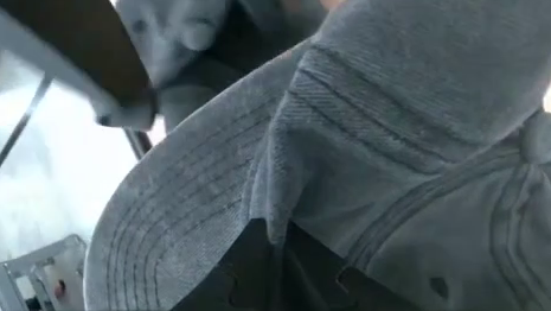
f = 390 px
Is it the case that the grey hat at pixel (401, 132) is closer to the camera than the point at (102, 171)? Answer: yes
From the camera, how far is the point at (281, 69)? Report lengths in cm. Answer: 12.0 centimetres
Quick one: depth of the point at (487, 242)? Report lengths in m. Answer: 0.122 metres
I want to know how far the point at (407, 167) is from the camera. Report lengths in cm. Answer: 10.7 centimetres
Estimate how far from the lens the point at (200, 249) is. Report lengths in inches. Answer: 5.0 inches
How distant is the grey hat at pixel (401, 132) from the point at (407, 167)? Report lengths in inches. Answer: 0.4 inches
